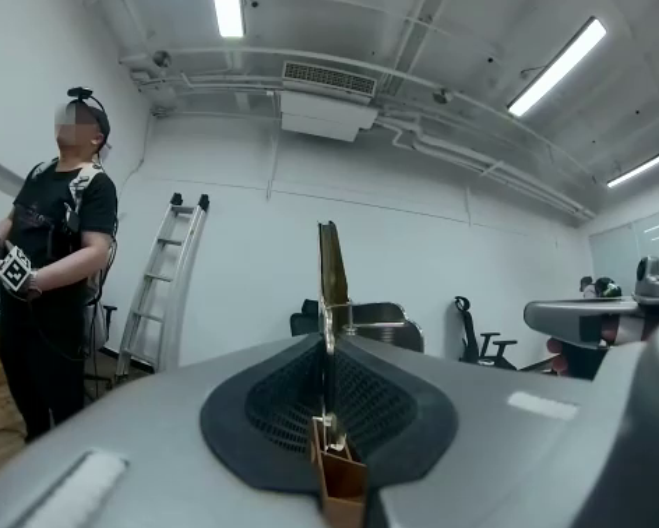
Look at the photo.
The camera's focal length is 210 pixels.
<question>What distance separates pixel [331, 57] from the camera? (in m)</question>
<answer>Its depth is about 4.45 metres.</answer>
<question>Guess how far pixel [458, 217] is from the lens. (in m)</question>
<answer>It's about 8.50 metres away.</answer>
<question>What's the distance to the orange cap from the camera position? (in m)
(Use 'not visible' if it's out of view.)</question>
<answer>not visible</answer>
